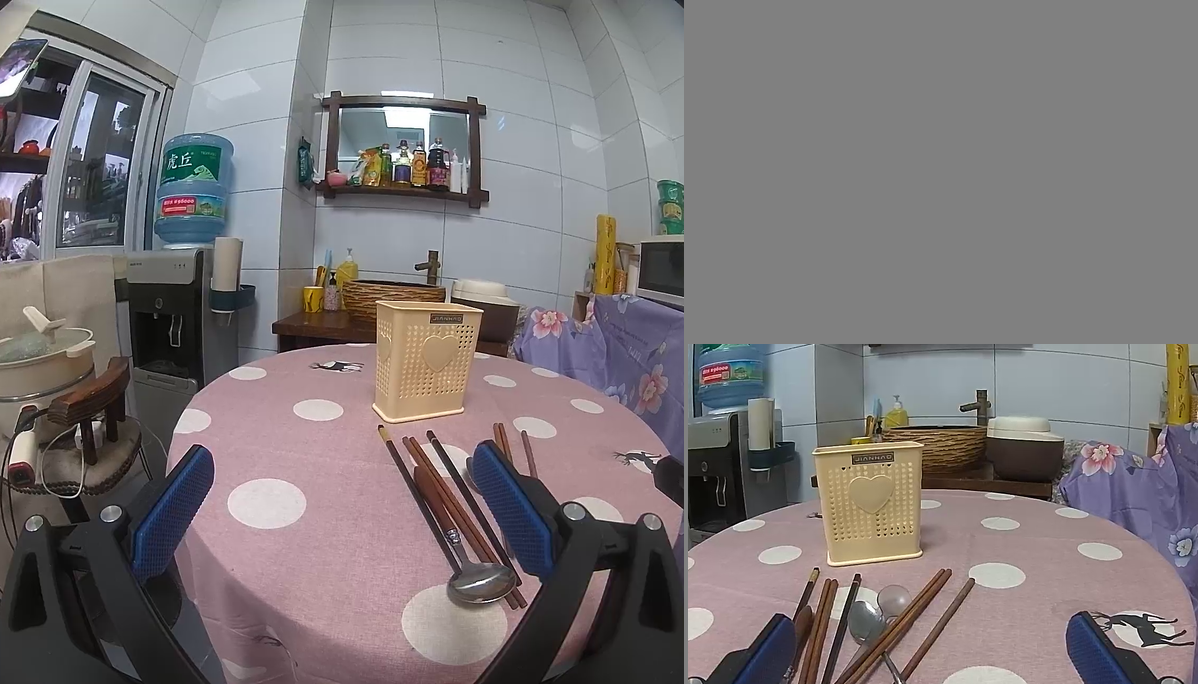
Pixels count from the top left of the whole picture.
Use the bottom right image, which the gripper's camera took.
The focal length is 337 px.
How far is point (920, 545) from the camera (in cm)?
51.5
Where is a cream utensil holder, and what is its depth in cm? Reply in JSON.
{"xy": [874, 509], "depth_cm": 43.3}
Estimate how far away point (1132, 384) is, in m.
1.162
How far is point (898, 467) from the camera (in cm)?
42.3
